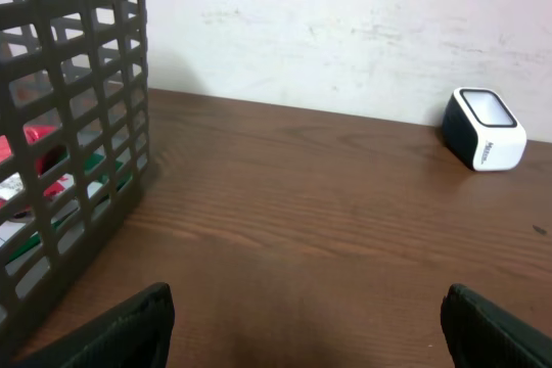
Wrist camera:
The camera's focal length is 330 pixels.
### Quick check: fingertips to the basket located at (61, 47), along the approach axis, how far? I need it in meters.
Around 0.131 meters to go.

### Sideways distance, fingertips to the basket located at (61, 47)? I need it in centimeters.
Approximately 13.9 centimeters left.

